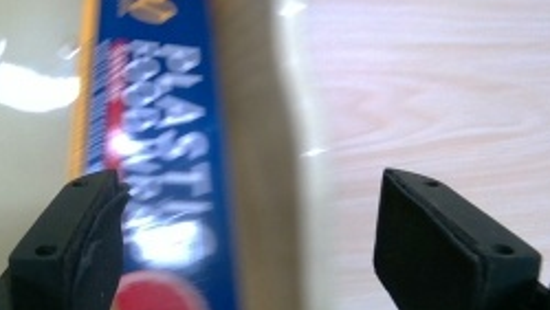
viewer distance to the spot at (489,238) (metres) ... 0.080
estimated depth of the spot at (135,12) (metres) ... 0.174
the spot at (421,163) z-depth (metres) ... 0.353
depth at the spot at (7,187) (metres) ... 0.249
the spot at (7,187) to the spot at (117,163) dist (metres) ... 0.142
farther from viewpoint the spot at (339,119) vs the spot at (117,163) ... spot at (339,119)
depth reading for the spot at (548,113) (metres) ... 0.393
